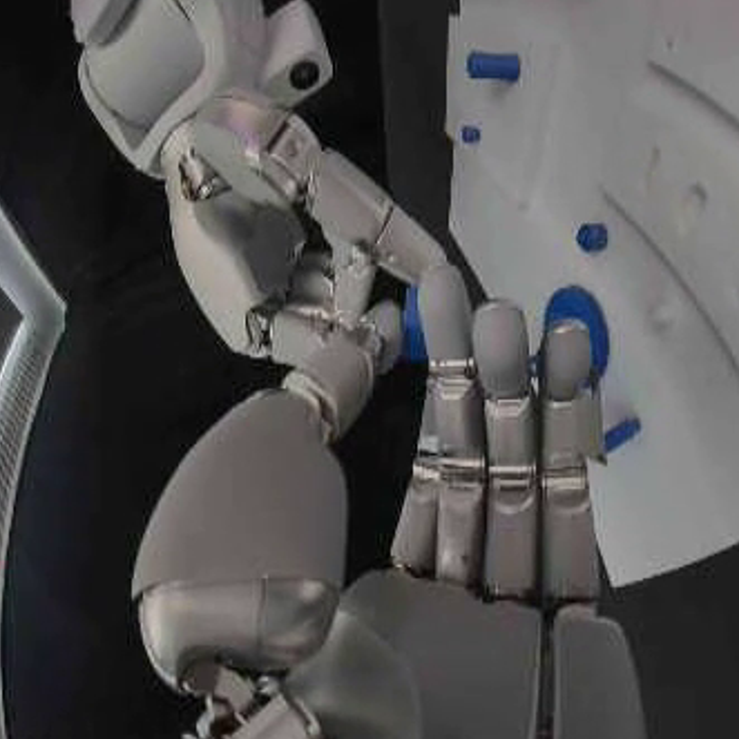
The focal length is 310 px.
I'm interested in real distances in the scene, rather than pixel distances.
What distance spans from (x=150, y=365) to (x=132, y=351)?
5.80 inches

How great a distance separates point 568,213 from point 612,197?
42 mm

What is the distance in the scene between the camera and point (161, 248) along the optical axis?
1223mm

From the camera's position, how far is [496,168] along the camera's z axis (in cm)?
22.6

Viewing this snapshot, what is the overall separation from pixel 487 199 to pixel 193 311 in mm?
1031

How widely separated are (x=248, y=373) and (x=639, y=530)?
850mm

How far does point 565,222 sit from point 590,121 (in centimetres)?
5.8

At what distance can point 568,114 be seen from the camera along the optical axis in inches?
5.42

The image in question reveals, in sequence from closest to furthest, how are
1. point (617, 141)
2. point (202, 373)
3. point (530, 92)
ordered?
point (617, 141) < point (530, 92) < point (202, 373)

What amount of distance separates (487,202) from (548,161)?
9.8 centimetres

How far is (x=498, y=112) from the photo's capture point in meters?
0.19

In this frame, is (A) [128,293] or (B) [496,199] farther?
(A) [128,293]

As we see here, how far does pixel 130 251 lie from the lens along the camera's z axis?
115.5 cm

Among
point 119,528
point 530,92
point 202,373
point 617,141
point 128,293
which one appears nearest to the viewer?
point 617,141

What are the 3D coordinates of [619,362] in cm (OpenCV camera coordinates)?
(15.1, -0.6, 14.6)

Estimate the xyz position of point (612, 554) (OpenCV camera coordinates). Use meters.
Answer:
(0.176, 0.104, 0.157)

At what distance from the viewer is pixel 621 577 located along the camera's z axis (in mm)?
149

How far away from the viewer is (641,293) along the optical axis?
0.12 meters

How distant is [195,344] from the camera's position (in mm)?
898

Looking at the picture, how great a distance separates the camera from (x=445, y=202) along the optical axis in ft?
1.26

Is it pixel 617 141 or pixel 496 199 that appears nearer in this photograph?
pixel 617 141

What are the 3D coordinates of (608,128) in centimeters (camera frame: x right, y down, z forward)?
(12.5, -10.7, 11.3)

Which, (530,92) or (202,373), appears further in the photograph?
(202,373)
